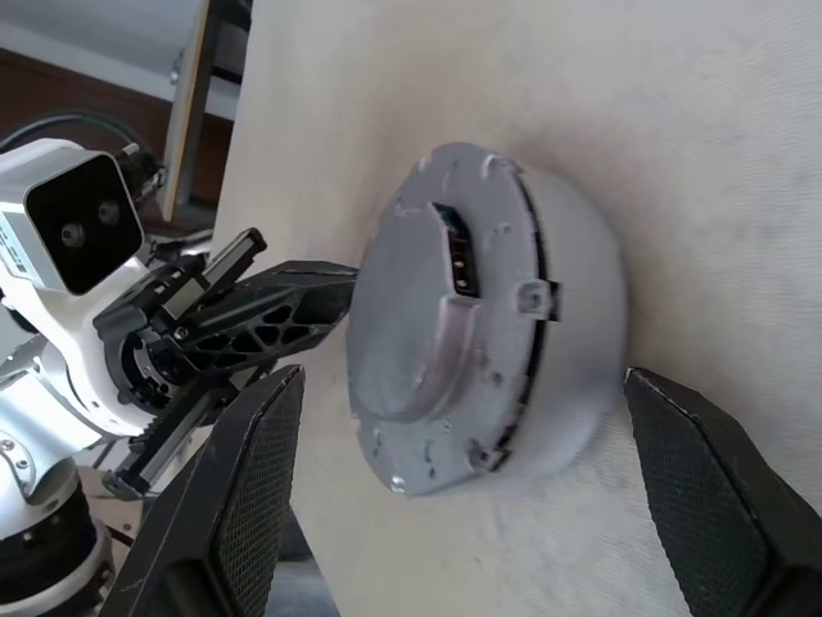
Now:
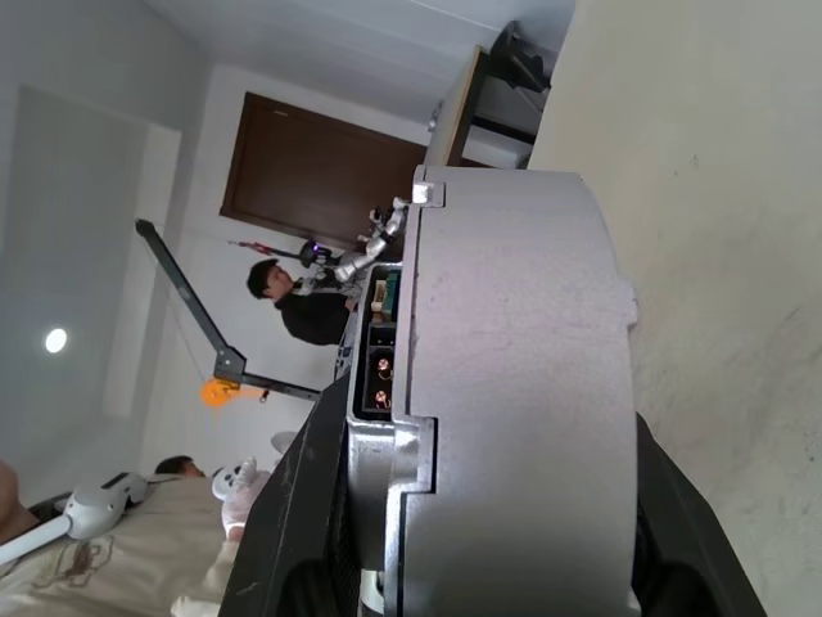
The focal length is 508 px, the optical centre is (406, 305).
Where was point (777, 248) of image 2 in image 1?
[351, 124]
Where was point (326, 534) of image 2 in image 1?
on the gripper
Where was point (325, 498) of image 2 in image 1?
on the gripper
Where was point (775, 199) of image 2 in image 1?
[352, 85]
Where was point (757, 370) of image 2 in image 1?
[338, 224]
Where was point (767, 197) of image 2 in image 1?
[349, 85]
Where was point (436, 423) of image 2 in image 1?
moved
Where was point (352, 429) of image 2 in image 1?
moved
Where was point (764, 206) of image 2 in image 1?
[348, 92]
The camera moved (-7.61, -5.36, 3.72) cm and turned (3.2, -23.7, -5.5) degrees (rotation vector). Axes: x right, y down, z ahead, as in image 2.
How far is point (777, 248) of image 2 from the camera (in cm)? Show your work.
In image 1: (351, 124)
Lens distortion: small
Corrected for the turn = (351, 124) rotated by (-3.2, 23.7, 5.5) degrees = (582, 154)
Disparity in x = 582 − 777 = -195 px
Pixels from centre = 582 − 406 = 176 px
Depth = (focal length × move right − pixels from centre × move ahead) / disparity = (508 × (-7.61) − 176 × 3.72) / (-195) = (-3865.88 − 654.72) / (-195) = -4520.6 / (-195) = 23.2 cm
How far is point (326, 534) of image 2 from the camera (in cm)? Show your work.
In image 1: it moves with the camera, so can't triangulate
Depth by eye ≈ 6.1 cm
